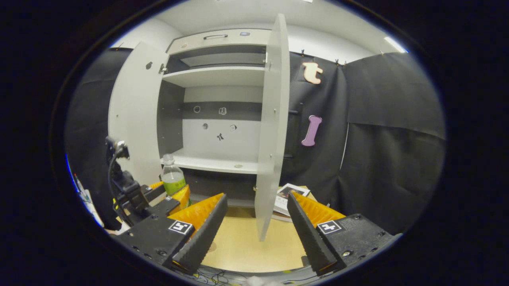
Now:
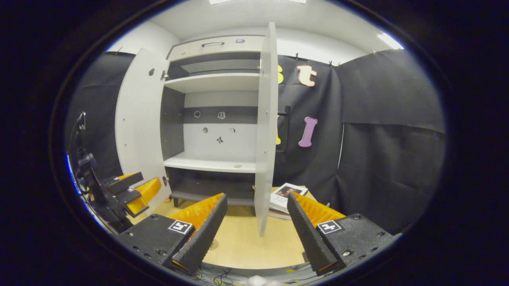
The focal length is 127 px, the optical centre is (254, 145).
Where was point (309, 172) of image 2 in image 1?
[311, 172]
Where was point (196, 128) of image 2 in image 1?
[195, 123]
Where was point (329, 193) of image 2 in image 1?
[330, 194]
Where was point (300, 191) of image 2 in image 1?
[302, 193]
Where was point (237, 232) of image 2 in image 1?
[235, 233]
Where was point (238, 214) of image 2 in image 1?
[238, 215]
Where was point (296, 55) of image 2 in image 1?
[302, 51]
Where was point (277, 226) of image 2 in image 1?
[277, 228]
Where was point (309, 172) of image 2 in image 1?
[311, 173]
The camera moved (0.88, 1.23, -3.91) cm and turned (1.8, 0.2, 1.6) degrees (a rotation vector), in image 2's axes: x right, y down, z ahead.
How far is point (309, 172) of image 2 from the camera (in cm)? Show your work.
Same point in image 1: (311, 173)
Lens distortion: too large to triangulate
Estimated depth ≈ 107.4 cm
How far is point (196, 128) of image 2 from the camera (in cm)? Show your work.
Same point in image 1: (195, 123)
Lens distortion: too large to triangulate
Estimated depth ≈ 72.8 cm
